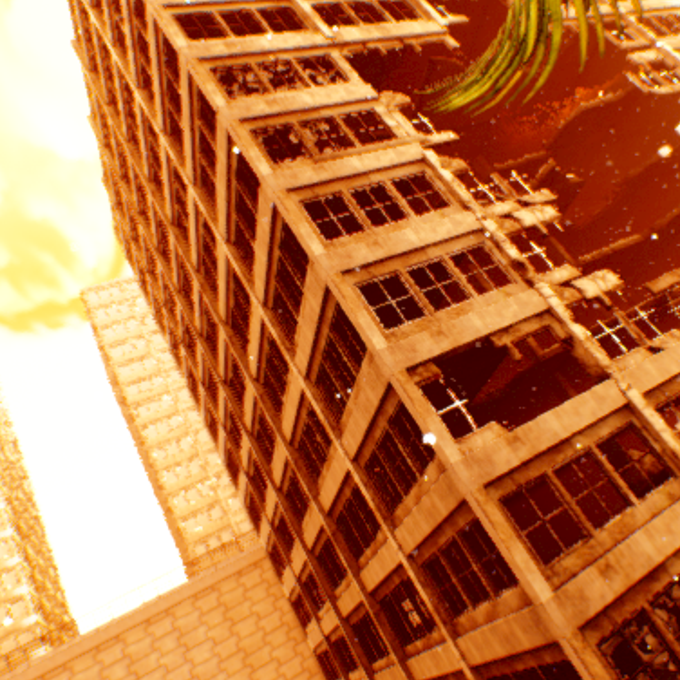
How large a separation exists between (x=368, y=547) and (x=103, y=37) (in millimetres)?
24316

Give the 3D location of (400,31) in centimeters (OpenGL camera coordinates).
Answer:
(228, 1128, -2112)

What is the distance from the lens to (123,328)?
75.3m

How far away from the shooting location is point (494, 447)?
1209cm

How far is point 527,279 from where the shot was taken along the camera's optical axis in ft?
49.4

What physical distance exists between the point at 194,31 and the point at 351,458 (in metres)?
15.8

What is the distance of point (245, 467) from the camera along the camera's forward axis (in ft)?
103

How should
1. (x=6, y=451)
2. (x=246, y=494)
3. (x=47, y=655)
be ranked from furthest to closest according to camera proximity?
(x=6, y=451), (x=47, y=655), (x=246, y=494)

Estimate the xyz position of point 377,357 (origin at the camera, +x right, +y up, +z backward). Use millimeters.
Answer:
(883, -395, -13110)

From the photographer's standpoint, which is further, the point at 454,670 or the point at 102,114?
the point at 102,114

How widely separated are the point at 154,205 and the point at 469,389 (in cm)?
1955

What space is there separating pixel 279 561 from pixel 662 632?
24.7 meters

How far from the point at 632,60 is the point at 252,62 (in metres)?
16.2

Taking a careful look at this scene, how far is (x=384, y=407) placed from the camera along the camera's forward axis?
14.0m

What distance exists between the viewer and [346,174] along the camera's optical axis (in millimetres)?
16177

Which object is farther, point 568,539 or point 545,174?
point 568,539

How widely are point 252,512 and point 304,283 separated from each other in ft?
75.2

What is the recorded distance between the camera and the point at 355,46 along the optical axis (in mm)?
20274

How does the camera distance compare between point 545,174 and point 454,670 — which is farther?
point 545,174

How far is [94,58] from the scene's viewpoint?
31362mm

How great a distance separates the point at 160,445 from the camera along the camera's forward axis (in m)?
67.3

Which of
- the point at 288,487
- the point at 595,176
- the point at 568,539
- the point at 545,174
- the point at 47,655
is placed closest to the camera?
the point at 545,174

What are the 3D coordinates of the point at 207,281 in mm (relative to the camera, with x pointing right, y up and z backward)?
(-5670, 2539, -25530)
